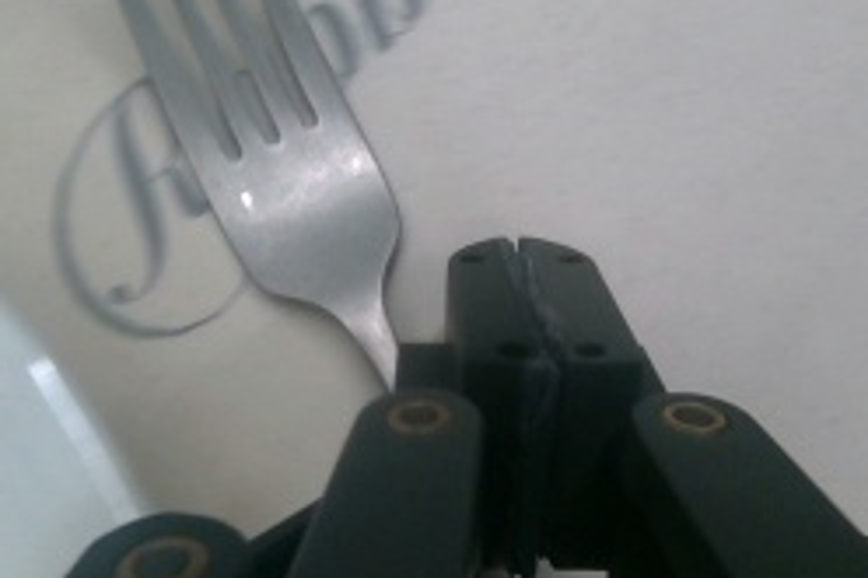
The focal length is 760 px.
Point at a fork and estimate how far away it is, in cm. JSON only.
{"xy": [306, 204], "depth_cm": 11.0}
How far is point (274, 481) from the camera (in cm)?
10.7
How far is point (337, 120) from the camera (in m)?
0.112
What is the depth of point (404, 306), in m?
0.111
